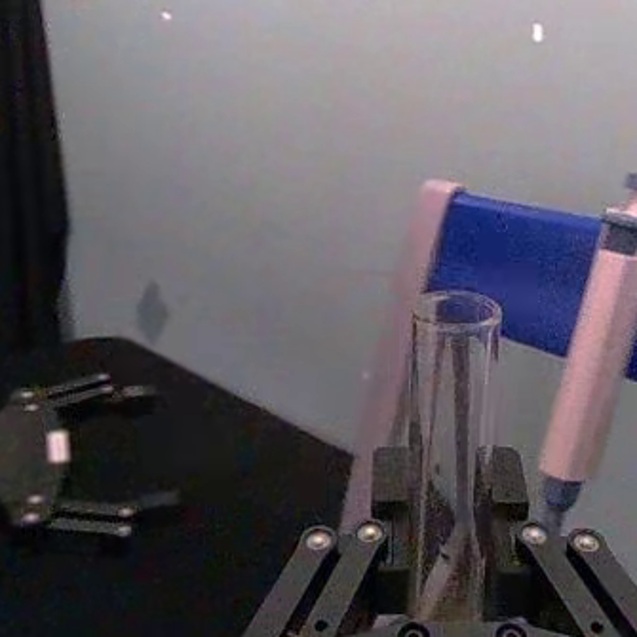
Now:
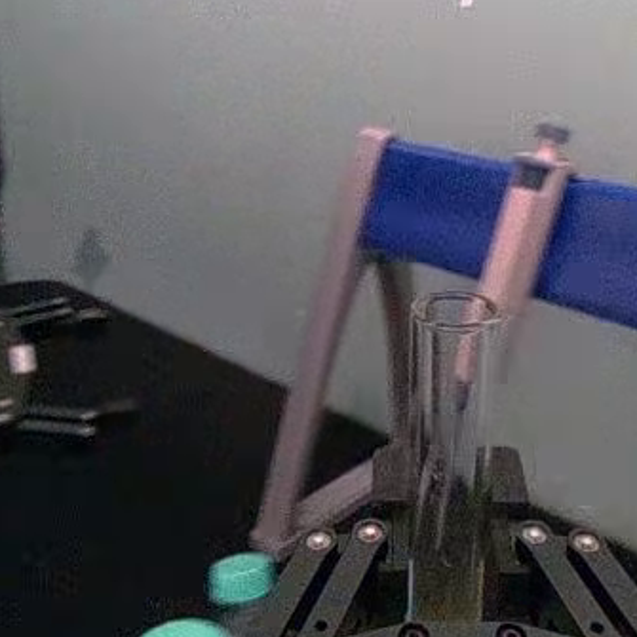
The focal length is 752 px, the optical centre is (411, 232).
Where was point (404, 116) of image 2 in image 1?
[475, 169]
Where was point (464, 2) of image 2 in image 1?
[536, 37]
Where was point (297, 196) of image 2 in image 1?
[360, 250]
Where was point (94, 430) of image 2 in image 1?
[131, 529]
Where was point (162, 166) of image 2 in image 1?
[222, 219]
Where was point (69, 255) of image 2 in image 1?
[132, 311]
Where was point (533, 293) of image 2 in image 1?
[628, 372]
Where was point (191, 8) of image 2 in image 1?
[248, 56]
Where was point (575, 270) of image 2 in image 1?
out of view
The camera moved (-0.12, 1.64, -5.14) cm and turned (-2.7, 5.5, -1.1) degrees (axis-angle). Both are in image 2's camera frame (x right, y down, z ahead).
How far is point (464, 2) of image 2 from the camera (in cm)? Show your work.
Match in image 1: (536, 37)
Lens distortion: small
Corrected for the turn = (536, 37) rotated by (2.7, -5.5, 1.1) degrees = (468, 3)
Disparity in x = 468 − 464 = 4 px, too small to triangulate
Depth by eye ≈ 53.9 cm
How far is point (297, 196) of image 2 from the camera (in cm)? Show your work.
Match in image 1: (360, 250)
Lens distortion: small
Corrected for the turn = (360, 250) rotated by (2.7, -5.5, 1.1) degrees = (287, 213)
Disparity in y = 213 − 196 = 17 px
Pixels from centre = 213 − 232 = -19 px
Depth = (focal length × move down − pixels from centre × move ahead) / disparity = (752 × 1.64 − (-19) × (-5.14)) / 17 = (1233.28 − 97.66) / 17 = 1135.62 / 17 = 66.8 cm
